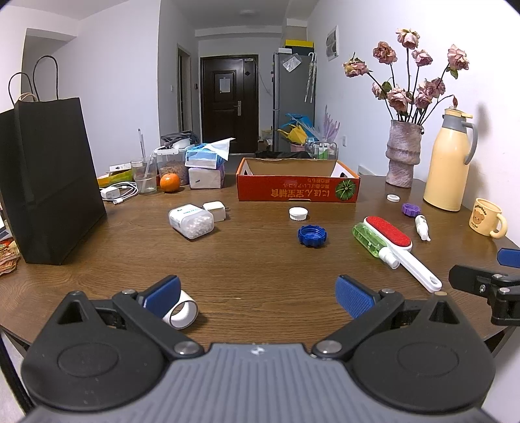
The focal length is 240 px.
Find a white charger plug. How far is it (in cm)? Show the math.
Position in the image: (215, 210)
Opposite edges: (213, 201), (216, 222)
Apparent size = √((216 − 213)² + (222 − 201)²) = 21 px
Real size ≈ 4.5 cm
Distance from the camera = focal length × real size / apparent size = 240 × 4.5 / 21 = 51.4 cm
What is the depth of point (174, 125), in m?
3.27
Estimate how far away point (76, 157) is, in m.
0.43
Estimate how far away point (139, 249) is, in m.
0.42
